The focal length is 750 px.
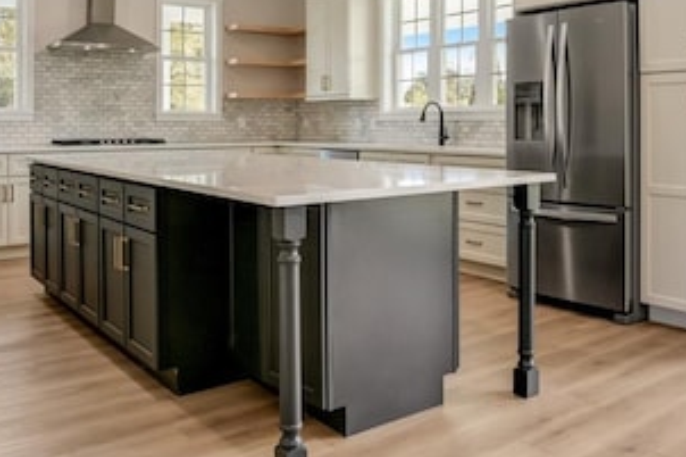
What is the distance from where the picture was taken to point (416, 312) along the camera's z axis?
9.53 ft

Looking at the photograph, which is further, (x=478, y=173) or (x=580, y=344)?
(x=580, y=344)

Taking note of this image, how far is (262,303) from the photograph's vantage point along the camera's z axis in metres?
3.06

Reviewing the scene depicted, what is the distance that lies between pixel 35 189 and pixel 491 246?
9.99ft

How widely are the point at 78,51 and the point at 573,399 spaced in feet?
18.4

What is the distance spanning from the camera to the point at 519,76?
4546 mm

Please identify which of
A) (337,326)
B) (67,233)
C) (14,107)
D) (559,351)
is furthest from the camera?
(14,107)

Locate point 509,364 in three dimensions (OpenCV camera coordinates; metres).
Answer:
(0.77, 0.61, 3.49)

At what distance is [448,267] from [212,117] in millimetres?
5253

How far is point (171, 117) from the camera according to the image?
7.51 m

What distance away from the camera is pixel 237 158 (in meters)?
4.29

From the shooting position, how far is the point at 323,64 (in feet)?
24.1

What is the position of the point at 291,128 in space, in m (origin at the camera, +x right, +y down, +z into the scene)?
(-0.55, -1.12, 8.30)

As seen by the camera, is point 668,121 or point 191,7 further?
point 191,7

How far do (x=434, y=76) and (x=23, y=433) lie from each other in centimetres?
456

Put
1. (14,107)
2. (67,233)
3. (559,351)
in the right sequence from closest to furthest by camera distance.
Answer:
(559,351) < (67,233) < (14,107)

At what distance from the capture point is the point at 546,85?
433 centimetres

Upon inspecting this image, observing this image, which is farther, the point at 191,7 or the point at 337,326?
the point at 191,7

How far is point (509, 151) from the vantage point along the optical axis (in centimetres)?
465

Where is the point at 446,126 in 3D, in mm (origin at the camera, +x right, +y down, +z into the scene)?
(903, -891, 6400)

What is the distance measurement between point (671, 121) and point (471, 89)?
2458mm

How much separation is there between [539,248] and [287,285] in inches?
100

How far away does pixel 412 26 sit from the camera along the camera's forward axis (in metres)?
6.75
